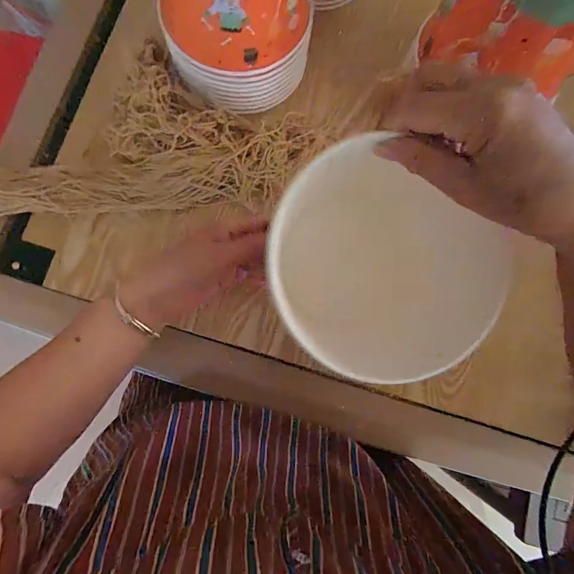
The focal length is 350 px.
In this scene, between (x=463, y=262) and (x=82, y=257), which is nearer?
(x=463, y=262)

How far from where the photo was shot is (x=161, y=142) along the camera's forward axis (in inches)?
15.25

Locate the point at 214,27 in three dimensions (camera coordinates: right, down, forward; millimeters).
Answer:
(-66, -238, 320)

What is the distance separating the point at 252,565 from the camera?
0.701 feet

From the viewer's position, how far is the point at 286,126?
0.409 meters

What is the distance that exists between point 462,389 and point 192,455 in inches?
11.40

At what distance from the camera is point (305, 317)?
34.7cm

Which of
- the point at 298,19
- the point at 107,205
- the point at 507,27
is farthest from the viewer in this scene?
the point at 107,205

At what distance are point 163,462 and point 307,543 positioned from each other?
0.137 metres

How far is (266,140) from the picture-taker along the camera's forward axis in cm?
39.5

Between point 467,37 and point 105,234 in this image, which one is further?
point 105,234

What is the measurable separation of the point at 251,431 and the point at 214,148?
309 millimetres

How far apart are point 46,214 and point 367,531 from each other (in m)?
0.442

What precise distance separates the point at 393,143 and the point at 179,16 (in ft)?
0.844

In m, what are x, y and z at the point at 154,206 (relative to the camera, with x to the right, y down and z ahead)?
(-0.151, -0.091, 0.398)

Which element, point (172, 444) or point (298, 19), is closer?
point (172, 444)

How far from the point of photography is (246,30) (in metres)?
0.325

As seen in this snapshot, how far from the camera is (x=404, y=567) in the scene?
23.8cm

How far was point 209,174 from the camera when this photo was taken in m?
0.388

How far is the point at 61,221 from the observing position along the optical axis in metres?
0.393

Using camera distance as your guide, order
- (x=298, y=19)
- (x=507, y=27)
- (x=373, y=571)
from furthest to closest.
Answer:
(x=298, y=19) > (x=507, y=27) > (x=373, y=571)

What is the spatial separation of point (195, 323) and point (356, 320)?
0.592ft

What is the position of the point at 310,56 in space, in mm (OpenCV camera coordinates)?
(30, -298, 453)
